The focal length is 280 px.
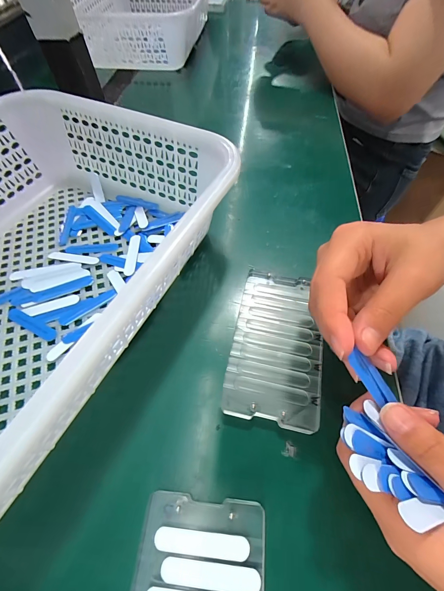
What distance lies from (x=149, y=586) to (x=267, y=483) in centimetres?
7.9

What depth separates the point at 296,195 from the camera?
318 mm

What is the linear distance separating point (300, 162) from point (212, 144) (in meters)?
0.166

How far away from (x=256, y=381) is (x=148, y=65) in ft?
1.975

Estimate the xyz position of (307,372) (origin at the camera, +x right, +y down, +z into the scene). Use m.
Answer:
(0.061, 0.056, 0.197)

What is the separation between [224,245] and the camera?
28.7cm

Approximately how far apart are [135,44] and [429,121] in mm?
562

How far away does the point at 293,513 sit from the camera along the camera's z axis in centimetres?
16.1

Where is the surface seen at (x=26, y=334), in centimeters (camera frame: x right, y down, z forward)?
(-16.0, 3.2, 22.6)

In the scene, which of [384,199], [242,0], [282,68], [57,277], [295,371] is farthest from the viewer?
[242,0]

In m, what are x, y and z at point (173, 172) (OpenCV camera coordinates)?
(-0.048, -0.122, 0.271)

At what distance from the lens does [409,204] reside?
103.7 cm

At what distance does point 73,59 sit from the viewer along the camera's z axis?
34.6 cm

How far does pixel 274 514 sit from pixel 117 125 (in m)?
0.338

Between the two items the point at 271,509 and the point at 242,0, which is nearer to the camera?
the point at 271,509

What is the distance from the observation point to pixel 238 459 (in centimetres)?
17.9

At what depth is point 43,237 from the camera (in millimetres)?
285

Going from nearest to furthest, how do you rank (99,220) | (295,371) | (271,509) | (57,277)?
(271,509)
(295,371)
(57,277)
(99,220)

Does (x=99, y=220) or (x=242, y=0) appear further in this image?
(x=242, y=0)

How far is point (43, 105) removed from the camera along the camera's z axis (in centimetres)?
28.4

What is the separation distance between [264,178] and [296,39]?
1.671ft

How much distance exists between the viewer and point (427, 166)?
0.945m

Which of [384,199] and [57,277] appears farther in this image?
[384,199]
